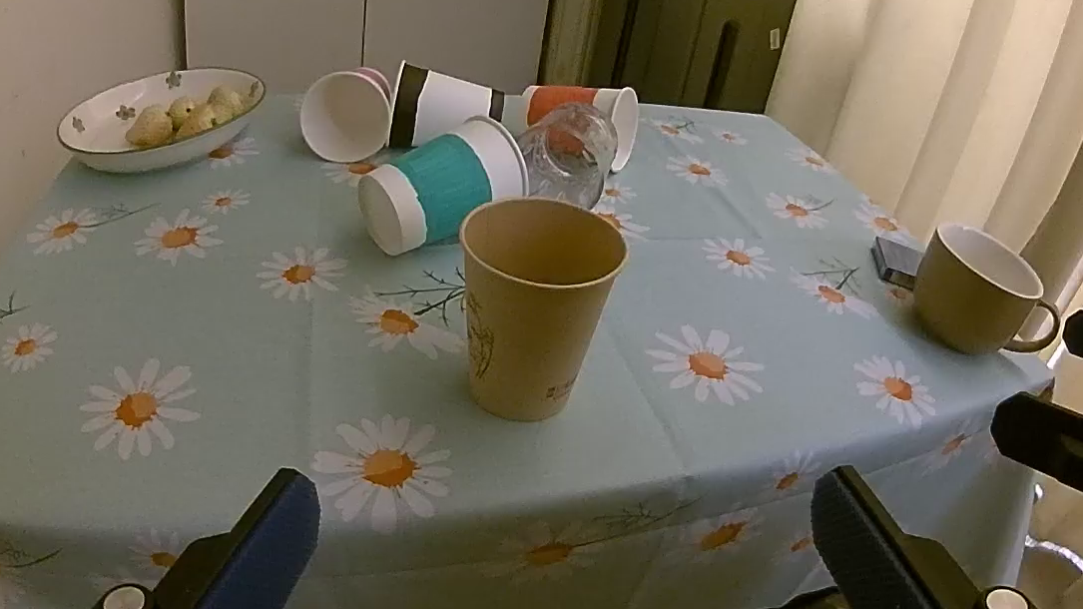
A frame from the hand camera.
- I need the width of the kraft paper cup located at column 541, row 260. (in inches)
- Roughly 2 inches.
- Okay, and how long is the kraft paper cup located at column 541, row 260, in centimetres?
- close to 10 centimetres
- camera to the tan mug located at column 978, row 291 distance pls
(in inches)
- The camera is 14 inches from the tan mug located at column 978, row 291.
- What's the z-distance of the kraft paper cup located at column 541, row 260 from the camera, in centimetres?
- 29 centimetres from the camera.
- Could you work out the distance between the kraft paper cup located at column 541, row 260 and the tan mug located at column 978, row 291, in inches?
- Approximately 12 inches.
